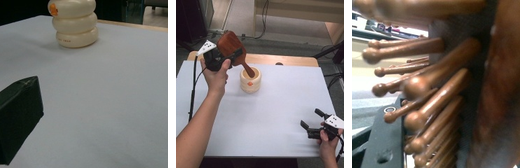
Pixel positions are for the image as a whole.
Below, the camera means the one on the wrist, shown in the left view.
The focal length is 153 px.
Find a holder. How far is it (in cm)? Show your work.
Position in the image: (73, 24)
Edges: (52, 23), (96, 23)
Size in pixels = 96 - 52 = 44 px
Actual size ~ 9.4 cm
Depth = focal length * actual size / size in pixels = 153 * 9.4 / 44 = 32.7 cm
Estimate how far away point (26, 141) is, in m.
0.162
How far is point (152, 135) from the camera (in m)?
0.157
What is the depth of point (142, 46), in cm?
33.8
